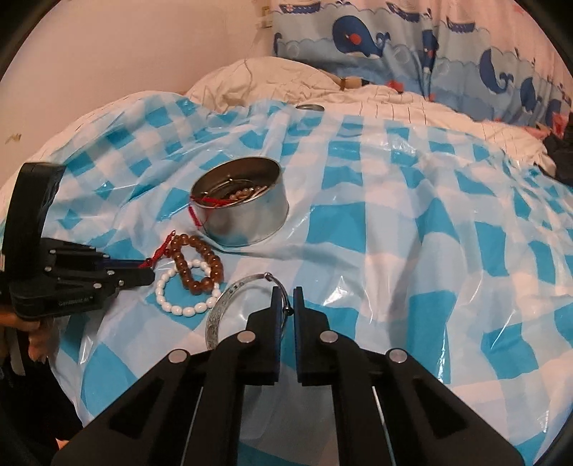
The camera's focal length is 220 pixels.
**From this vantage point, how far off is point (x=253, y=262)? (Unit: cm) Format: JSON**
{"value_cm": 19.4}

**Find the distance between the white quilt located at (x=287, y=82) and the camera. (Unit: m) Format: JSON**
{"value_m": 0.789}

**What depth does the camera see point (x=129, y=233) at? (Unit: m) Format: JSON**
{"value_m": 0.226}

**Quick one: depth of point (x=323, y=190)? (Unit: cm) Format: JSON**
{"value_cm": 25.9}

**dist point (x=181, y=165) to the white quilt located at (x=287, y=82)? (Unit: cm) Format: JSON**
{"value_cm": 75.5}

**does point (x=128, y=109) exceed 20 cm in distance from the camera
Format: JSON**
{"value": true}

